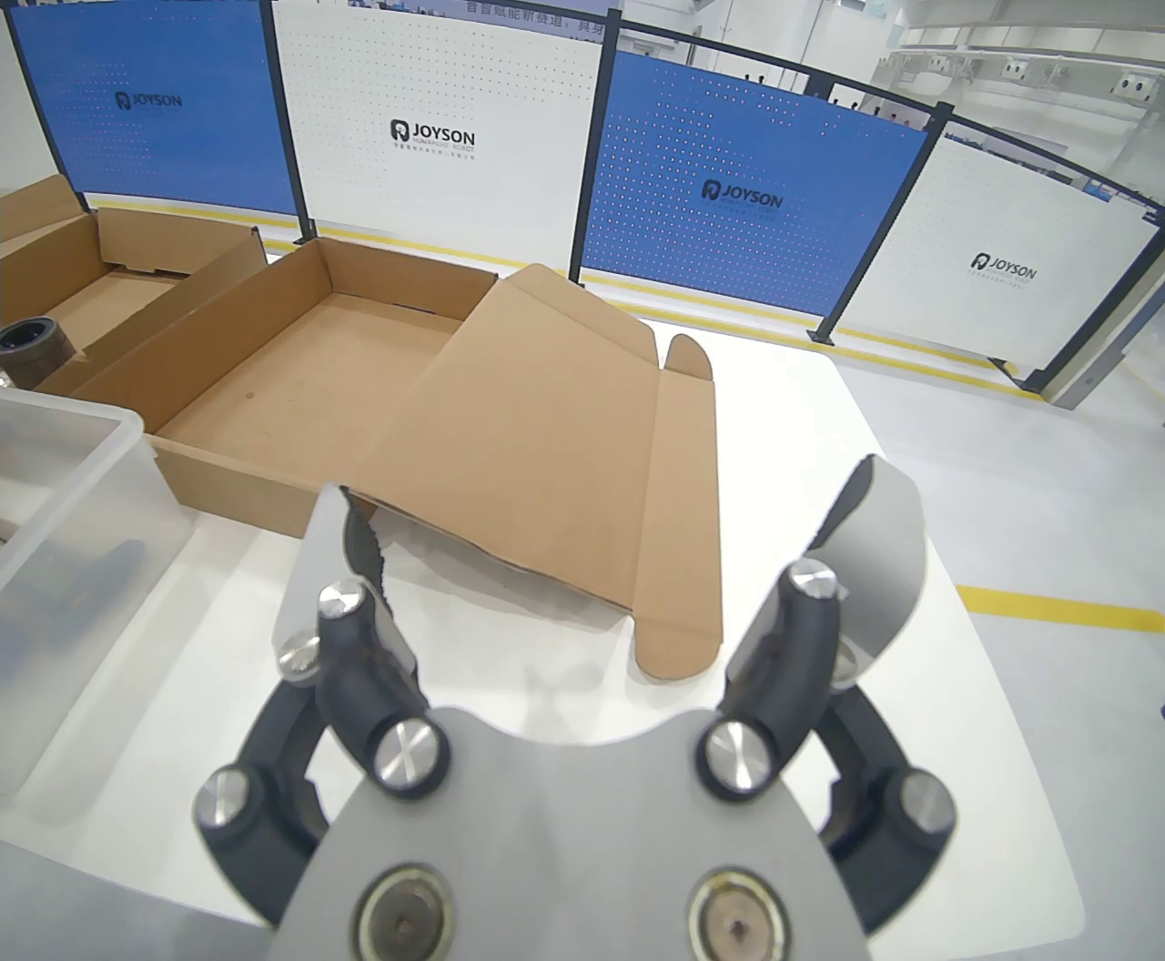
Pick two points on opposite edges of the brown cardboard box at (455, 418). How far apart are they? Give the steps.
Real span ≈ 48.4 cm
Opposite edges: (184, 318), (717, 515)
Span in the image = sqrt((717 - 184)^2 + (515 - 318)^2) = 568 px
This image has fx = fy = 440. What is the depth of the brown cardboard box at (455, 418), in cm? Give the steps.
Distance from the camera = focal length * real span / span in the image = 440 * 48.4 / 568 = 37.5 cm
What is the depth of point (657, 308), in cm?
235.4
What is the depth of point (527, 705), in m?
0.25
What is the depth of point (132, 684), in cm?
22.2
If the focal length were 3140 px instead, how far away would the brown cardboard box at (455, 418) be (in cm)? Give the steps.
Distance from the camera = focal length * real span / span in the image = 3140 * 48.4 / 568 = 267.6 cm
